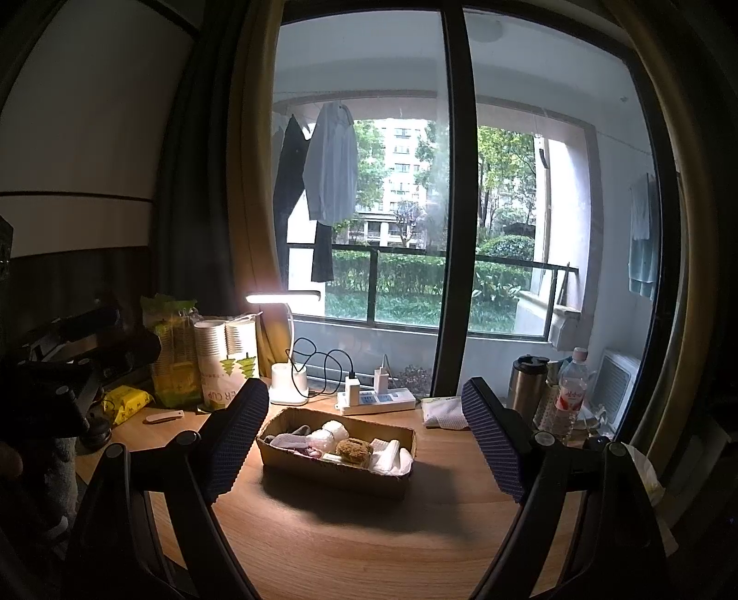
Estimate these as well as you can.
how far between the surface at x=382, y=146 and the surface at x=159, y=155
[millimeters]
Approximately 663 millimeters.

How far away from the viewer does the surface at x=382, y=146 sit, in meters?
Approximately 0.772 meters.

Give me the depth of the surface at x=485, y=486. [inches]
Approximately 15.4 inches.

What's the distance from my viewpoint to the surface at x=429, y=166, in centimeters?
Approximately 75.5 centimeters.

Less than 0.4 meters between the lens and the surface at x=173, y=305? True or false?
False.

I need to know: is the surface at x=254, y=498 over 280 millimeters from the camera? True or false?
True.

